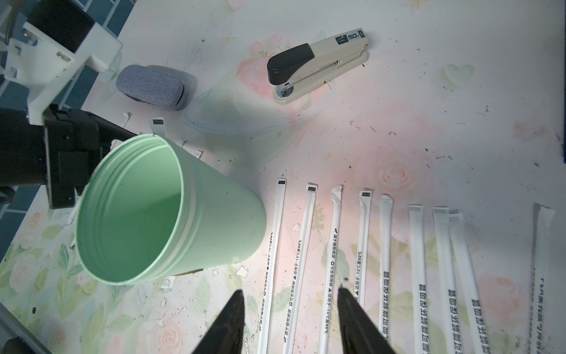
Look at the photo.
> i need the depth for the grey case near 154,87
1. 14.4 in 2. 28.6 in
1
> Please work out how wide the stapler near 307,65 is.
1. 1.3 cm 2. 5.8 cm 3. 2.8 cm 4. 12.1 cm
2
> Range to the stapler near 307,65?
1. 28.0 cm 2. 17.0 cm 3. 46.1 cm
1
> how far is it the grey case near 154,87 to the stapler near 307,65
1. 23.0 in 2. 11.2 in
2
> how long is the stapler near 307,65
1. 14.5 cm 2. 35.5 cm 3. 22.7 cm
1
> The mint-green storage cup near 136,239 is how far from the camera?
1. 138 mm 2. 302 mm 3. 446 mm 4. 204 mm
4
